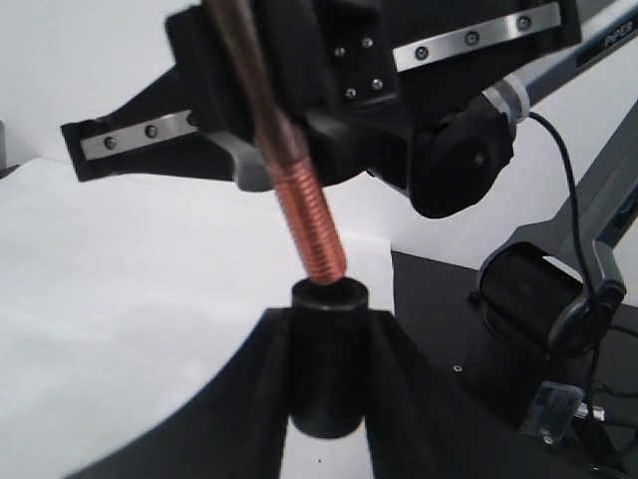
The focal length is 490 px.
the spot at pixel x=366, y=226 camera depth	0.765 m
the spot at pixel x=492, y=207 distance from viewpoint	0.730 m
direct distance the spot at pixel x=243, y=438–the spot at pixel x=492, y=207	0.715 m
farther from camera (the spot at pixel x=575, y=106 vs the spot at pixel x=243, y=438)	the spot at pixel x=575, y=106
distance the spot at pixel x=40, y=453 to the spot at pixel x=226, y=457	0.361 m
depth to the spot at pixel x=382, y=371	0.088 m
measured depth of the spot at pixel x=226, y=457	0.062 m
